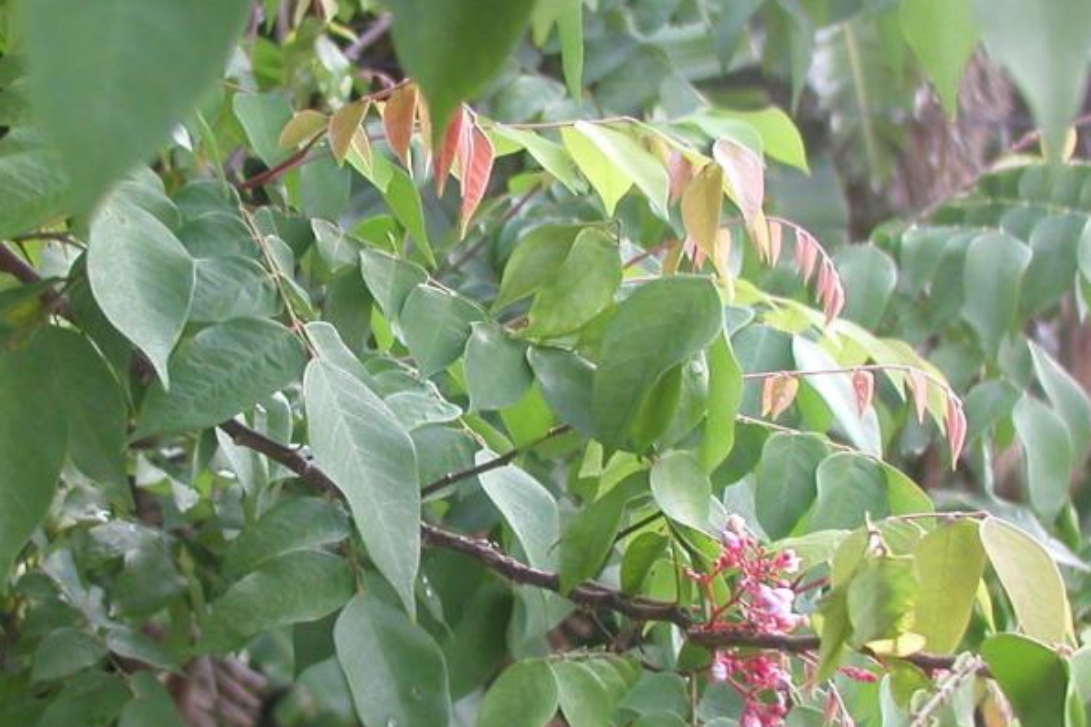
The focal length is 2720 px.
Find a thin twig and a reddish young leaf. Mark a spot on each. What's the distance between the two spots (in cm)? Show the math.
Thin twig: pixel (428, 534), depth: about 74.7 cm
Reddish young leaf: pixel (474, 172), depth: about 77.0 cm
Gap across the image: about 10.2 cm
Depth gap = 77.0 - 74.7 = 2.3 cm
Straight-line distance = sqrt(gap across the image^2 + depth gap^2) = sqrt(10.2^2 + 2.3^2) = 10.5 cm
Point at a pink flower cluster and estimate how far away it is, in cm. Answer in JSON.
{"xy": [753, 614], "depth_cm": 70.4}
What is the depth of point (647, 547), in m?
0.737
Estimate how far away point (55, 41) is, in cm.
42.1
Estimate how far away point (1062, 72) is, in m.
0.425
